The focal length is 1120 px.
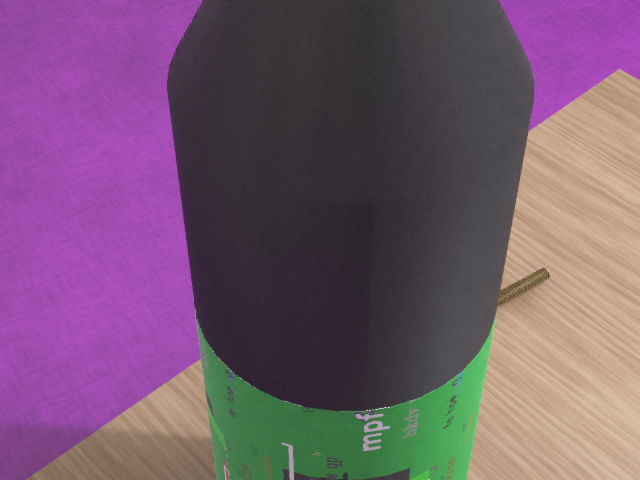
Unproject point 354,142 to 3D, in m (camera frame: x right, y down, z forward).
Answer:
(0.007, -0.020, 0.235)

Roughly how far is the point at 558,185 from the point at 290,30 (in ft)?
1.217

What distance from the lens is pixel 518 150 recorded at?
0.259 metres

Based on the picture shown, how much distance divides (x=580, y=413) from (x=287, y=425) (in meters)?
0.214

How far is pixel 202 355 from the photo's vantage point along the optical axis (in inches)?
12.85

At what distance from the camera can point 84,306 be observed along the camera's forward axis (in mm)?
524

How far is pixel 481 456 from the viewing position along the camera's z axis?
0.466 meters

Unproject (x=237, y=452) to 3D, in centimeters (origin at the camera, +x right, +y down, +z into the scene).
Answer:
(-2.5, 6.4, 33.5)

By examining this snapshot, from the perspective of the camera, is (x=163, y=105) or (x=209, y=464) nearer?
(x=209, y=464)

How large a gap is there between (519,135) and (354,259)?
0.047m

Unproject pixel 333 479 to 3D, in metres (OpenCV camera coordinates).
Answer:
(0.004, 0.068, 0.320)

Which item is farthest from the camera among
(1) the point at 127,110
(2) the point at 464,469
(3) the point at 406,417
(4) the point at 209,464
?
(1) the point at 127,110

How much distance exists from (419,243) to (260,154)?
0.042 meters

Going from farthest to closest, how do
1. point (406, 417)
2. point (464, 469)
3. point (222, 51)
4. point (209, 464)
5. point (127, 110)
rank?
point (127, 110) > point (209, 464) > point (464, 469) > point (406, 417) > point (222, 51)

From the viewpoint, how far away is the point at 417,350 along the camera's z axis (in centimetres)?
28.2

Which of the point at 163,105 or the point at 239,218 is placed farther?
the point at 163,105

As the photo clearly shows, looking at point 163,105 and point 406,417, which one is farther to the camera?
point 163,105

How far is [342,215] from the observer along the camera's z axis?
0.793ft

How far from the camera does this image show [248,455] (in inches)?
12.98

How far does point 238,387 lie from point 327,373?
0.034 m

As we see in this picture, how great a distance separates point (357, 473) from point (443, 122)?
122 mm

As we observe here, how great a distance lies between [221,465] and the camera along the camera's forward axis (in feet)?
1.173

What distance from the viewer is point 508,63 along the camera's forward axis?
9.89 inches
